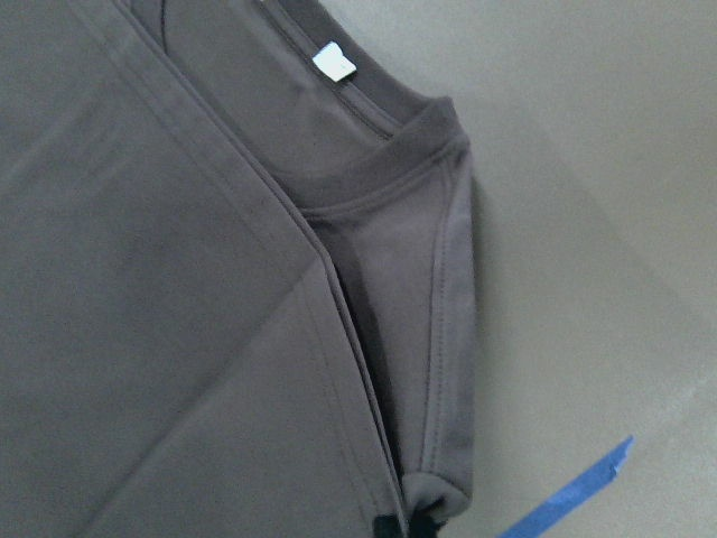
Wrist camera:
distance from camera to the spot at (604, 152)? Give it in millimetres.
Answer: 233 mm or so.
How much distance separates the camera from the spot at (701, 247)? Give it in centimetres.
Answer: Roughly 22.5 cm from the viewpoint.
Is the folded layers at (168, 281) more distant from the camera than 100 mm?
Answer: yep
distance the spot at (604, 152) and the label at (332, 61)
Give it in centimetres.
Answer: ~13.1 cm
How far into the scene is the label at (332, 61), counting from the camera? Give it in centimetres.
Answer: Close to 24.2 cm.
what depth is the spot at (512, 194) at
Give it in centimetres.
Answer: 23.9 cm, roughly.
